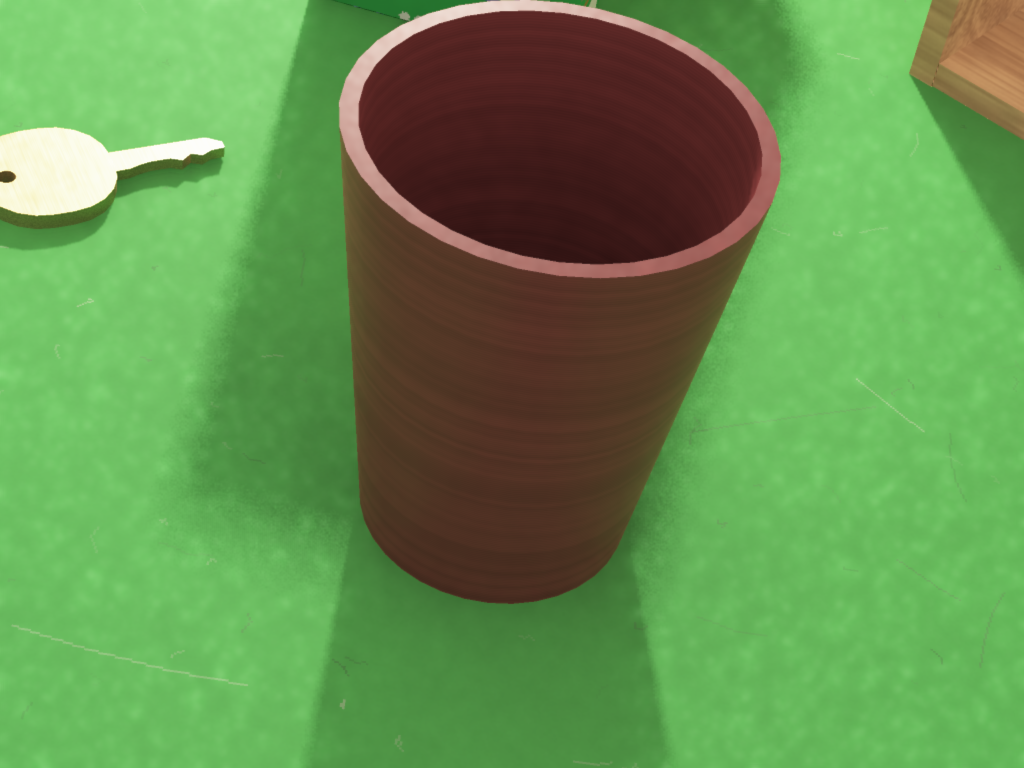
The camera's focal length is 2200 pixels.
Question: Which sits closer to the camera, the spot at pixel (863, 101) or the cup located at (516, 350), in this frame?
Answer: cup located at (516, 350)

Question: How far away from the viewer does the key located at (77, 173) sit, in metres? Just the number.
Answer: 0.452

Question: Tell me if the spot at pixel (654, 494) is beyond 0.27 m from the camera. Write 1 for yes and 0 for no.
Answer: 1

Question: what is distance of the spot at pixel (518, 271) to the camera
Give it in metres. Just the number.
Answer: 0.322

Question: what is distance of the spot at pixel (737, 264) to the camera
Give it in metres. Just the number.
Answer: 0.342

